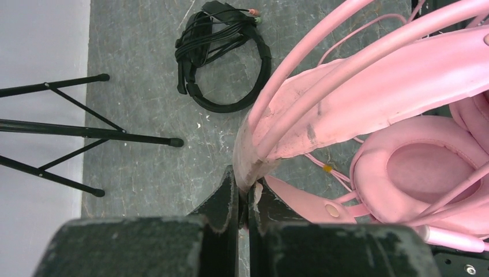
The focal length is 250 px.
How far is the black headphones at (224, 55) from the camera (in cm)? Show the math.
Real span: about 16.3 cm
Edge pixels: (196, 102), (248, 16)
Span in pixels = sqrt((248 - 196)^2 + (102 - 16)^2) = 100 px
Depth = focal length * real span / span in pixels = 250 * 16.3 / 100 = 40.8 cm
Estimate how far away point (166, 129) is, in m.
0.511
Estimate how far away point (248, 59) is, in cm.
44.2
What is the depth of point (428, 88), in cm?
9.5
